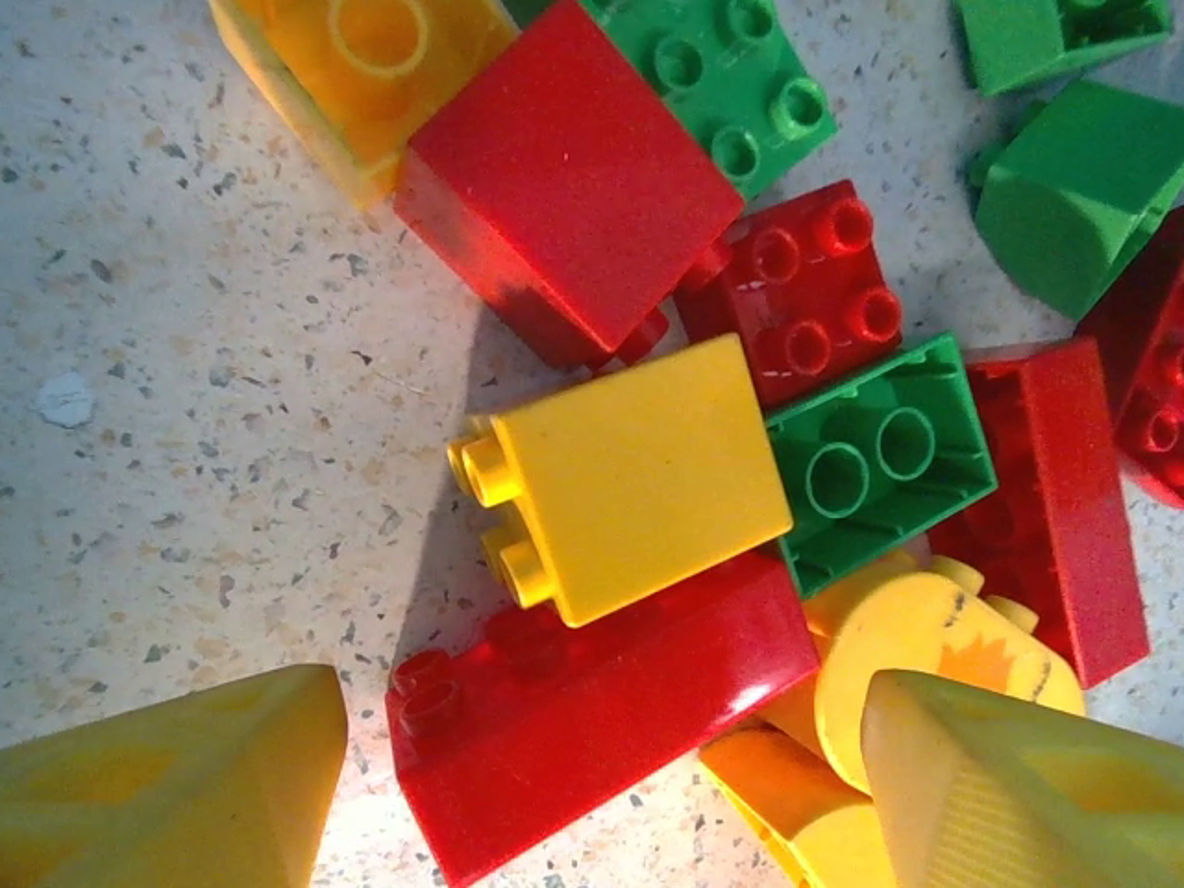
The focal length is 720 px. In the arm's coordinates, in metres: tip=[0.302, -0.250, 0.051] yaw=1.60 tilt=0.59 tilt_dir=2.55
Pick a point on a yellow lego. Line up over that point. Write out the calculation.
Yellow lego: pixel (631, 480)
Going straight down, the gripper lands at: (582, 688)
Gap right in the picture ≈ 0.007 m
Gap up in the picture ≈ 0.030 m
Picture right, in the arm's axes = (cos(yaw), sin(yaw)) = (cos(1.60), sin(1.60)) = (-0.029, 1.000)
Picture up, in the arm's axes = (-sin(yaw), cos(yaw)) = (-1.000, -0.029)
Move = gap right * picture right + gap up * picture up = 0.007 * (-0.029, 1.000) + 0.030 * (-1.000, -0.029) = (-0.030, 0.006) m
Target = tip + move = (0.302, -0.250) + (-0.030, 0.006) = (0.272, -0.244) m
Length of the move = sqrt((-0.030)^2 + 0.006^2) = 0.031 m
Lined up to begin with (within 0.02 m)? 0.031 >= 0.02, so no
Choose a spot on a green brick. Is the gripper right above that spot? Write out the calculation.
Green brick: pixel (881, 454)
Going straight down, the gripper lands at: (582, 688)
Gap right in the picture ≈ 0.057 m
Gap up in the picture ≈ 0.032 m
Picture right, in the arm's axes = (cos(yaw), sin(yaw)) = (cos(1.60), sin(1.60)) = (-0.029, 1.000)
Picture up, in the arm's axes = (-sin(yaw), cos(yaw)) = (-1.000, -0.029)
Move = gap right * picture right + gap up * picture up = 0.057 * (-0.029, 1.000) + 0.032 * (-1.000, -0.029) = (-0.034, 0.056) m
Target = tip + move = (0.302, -0.250) + (-0.034, 0.056) = (0.268, -0.194) m
Length of the move = sqrt((-0.034)^2 + 0.056^2) = 0.066 m
Lined up (within 0.02 m)? 0.066 >= 0.02, so no
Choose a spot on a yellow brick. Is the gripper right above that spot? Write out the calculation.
Yellow brick: pixel (356, 73)
Going straight down, the gripper lands at: (582, 688)
Gap right in the picture ≈ -0.030 m
Gap up in the picture ≈ 0.085 m
Picture right, in the arm's axes = (cos(yaw), sin(yaw)) = (cos(1.60), sin(1.60)) = (-0.029, 1.000)
Picture up, in the arm's axes = (-sin(yaw), cos(yaw)) = (-1.000, -0.029)
Move = gap right * picture right + gap up * picture up = -0.030 * (-0.029, 1.000) + 0.085 * (-1.000, -0.029) = (-0.084, -0.032) m
Target = tip + move = (0.302, -0.250) + (-0.084, -0.032) = (0.218, -0.282) m
Length of the move = sqrt((-0.084)^2 + (-0.032)^2) = 0.090 m
Lined up (within 0.02 m)? 0.090 >= 0.02, so no
